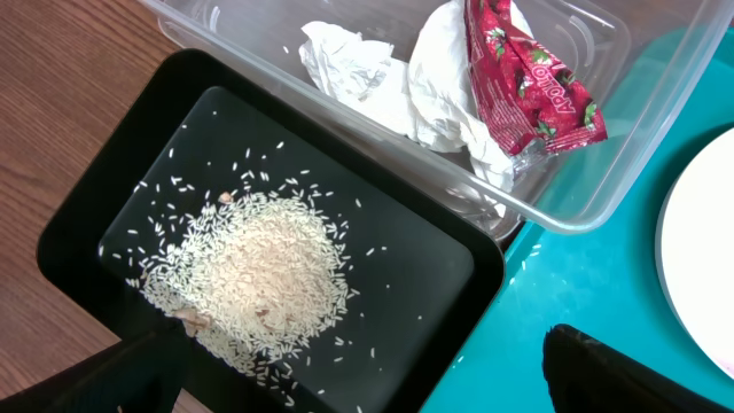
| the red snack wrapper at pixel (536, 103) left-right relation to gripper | right |
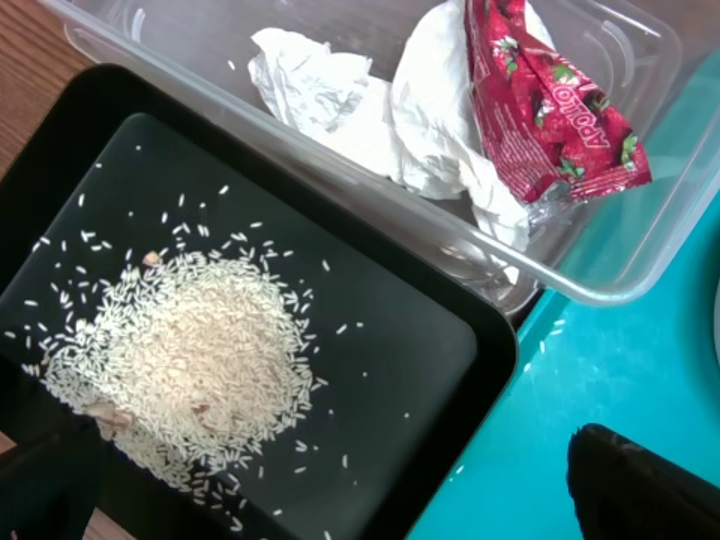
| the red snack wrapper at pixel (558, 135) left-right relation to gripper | right |
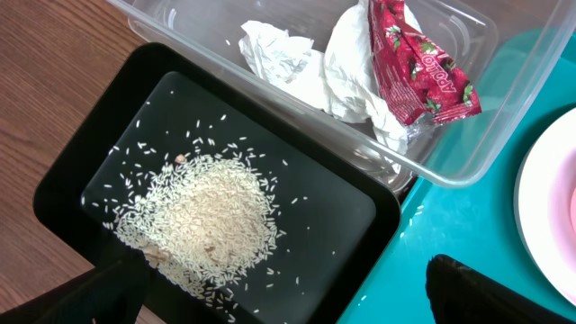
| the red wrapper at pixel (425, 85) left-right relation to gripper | right |
